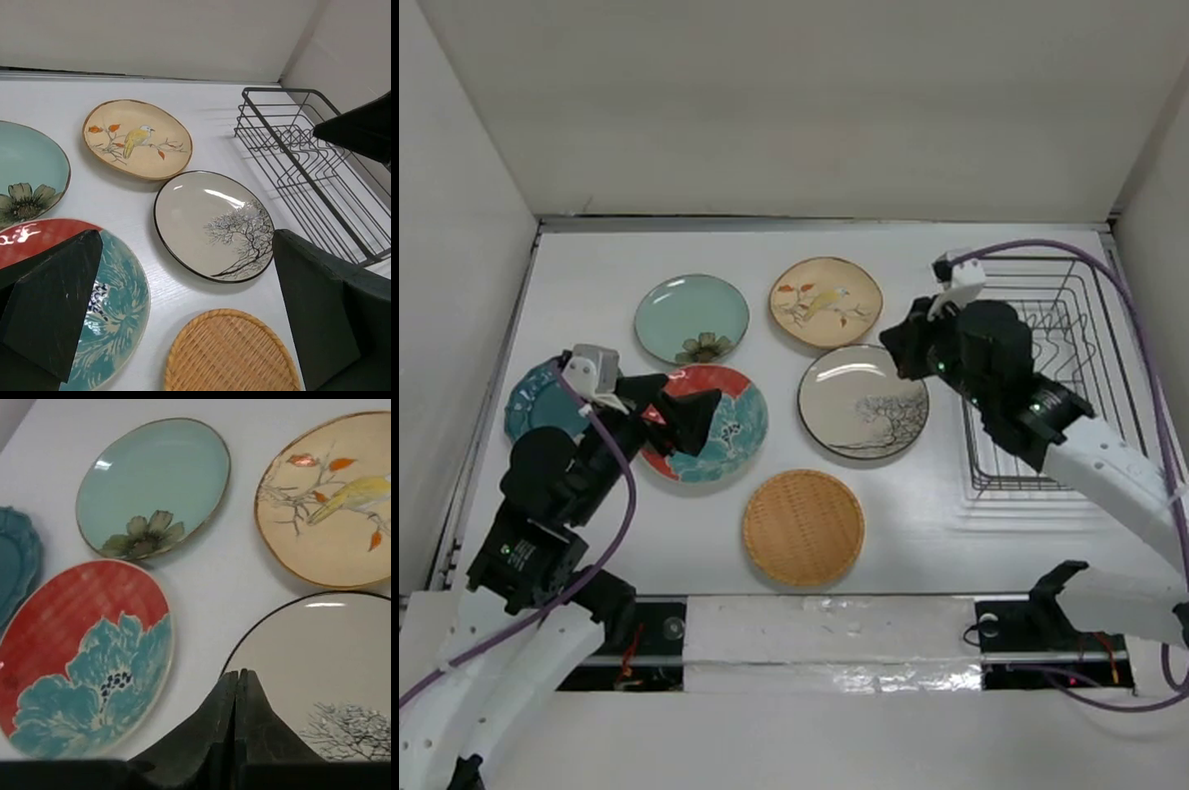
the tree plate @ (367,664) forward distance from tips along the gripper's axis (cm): 13
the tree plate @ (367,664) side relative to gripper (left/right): right
